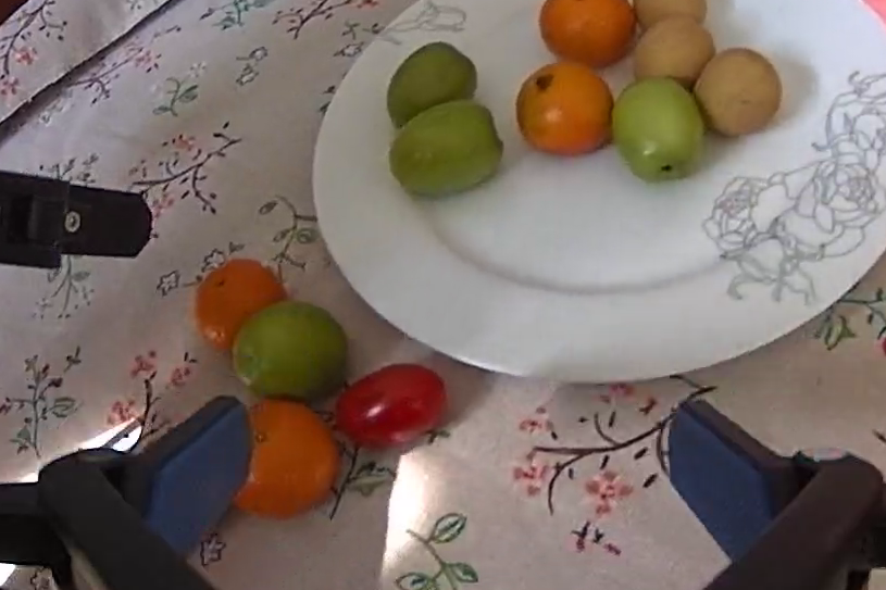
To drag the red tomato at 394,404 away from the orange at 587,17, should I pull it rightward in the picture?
no
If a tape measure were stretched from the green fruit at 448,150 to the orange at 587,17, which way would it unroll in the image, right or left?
right
